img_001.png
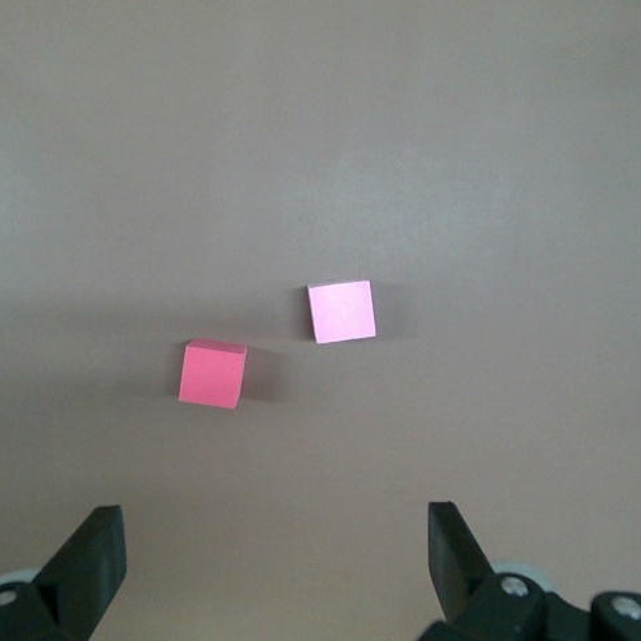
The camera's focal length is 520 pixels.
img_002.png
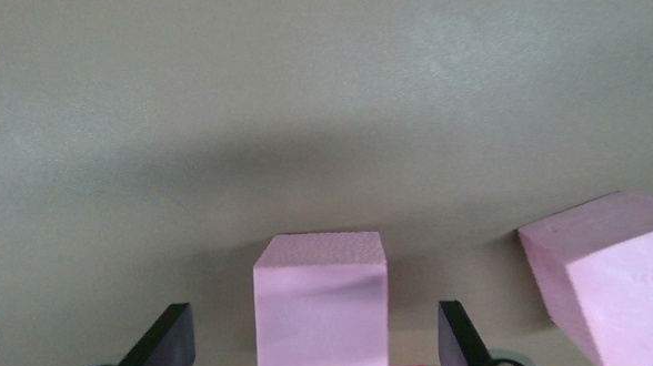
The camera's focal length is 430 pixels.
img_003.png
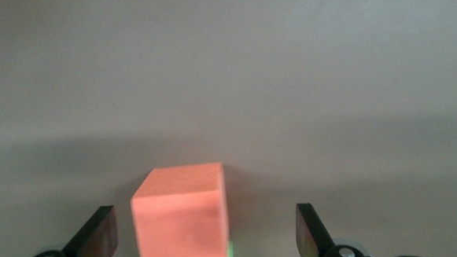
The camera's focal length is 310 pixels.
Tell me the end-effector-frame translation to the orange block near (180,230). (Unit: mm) Left 19 millimetres; down 30 millimetres; forward 30 millimetres.
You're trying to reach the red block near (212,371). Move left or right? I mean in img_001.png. Left.
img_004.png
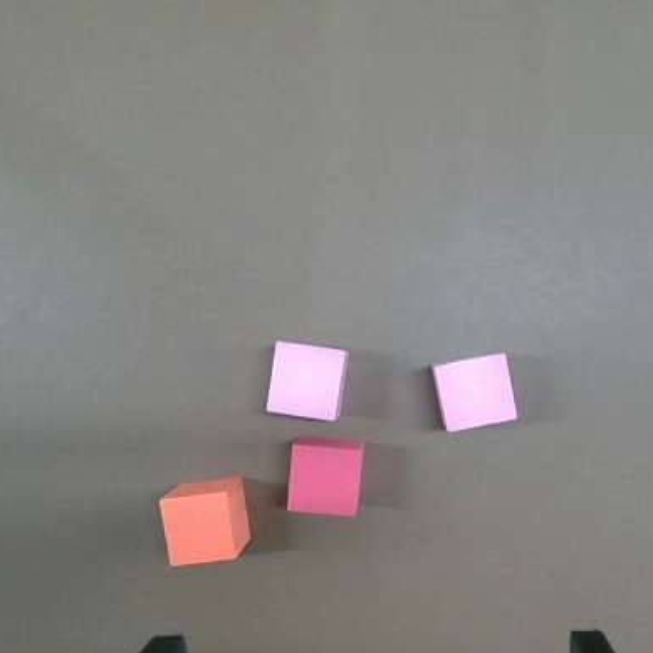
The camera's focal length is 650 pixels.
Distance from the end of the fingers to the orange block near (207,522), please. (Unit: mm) 443 millimetres.
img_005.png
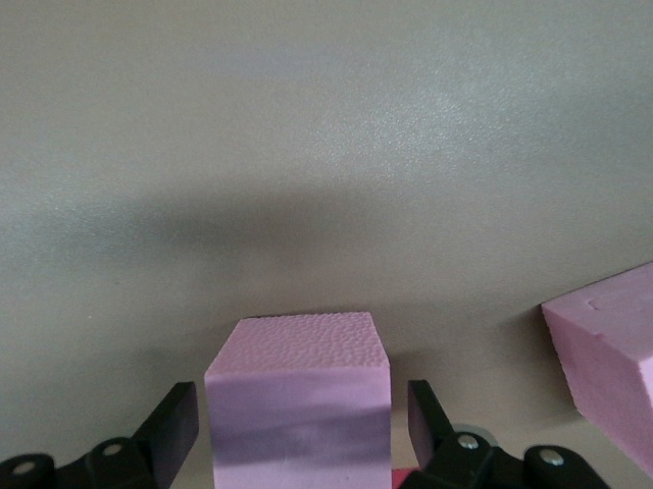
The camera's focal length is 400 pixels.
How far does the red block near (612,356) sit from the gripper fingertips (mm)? 115 millimetres.
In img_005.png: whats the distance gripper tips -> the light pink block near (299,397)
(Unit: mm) 39 millimetres.
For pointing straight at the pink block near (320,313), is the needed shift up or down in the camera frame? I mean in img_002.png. Down.
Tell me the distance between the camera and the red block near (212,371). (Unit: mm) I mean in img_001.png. 538 millimetres.
